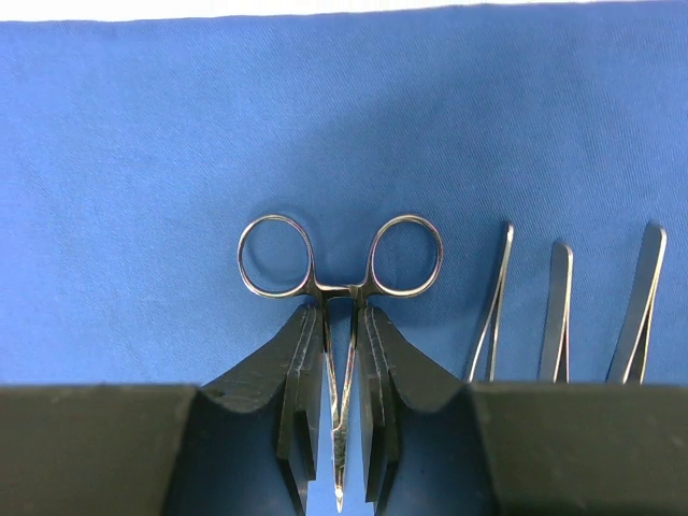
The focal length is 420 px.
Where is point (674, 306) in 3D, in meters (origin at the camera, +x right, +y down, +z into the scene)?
(0.114, 0.017, 0.143)

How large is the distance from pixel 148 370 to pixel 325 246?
8.3 centimetres

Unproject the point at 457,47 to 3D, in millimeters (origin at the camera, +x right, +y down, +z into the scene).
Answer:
(32, -57, 114)

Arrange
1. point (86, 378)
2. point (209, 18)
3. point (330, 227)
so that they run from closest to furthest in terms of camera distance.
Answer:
point (209, 18), point (330, 227), point (86, 378)

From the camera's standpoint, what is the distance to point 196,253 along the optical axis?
138mm

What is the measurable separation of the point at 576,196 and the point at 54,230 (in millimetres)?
165

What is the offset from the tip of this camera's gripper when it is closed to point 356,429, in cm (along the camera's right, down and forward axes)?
(0.9, 4.8, 1.5)

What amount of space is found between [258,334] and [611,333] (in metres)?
0.124

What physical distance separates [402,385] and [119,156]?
106mm

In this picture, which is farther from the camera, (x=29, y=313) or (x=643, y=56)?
(x=29, y=313)

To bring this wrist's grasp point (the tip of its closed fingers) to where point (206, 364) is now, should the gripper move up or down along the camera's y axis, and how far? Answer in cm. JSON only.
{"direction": "down", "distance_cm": 2.1}

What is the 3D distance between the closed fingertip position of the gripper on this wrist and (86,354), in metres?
0.092

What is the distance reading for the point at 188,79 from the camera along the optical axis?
11.7 centimetres

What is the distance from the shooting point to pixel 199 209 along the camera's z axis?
0.132 metres

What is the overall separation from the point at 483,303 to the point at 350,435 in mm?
73

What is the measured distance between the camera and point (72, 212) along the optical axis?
13.3 centimetres

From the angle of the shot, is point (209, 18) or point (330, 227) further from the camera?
point (330, 227)

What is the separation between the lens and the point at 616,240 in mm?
135

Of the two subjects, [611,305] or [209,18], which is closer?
[209,18]

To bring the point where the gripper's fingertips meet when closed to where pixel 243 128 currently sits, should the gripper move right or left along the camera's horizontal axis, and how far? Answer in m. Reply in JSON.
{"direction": "left", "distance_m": 0.026}

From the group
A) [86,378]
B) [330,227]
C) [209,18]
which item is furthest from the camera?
[86,378]

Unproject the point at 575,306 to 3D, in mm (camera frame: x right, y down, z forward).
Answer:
(80, 17, 144)

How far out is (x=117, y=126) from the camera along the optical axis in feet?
0.401

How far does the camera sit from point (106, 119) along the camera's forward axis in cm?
12.2

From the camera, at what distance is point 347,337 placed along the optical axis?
0.149 m

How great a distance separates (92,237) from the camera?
0.136m

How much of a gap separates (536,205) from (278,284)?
86 mm
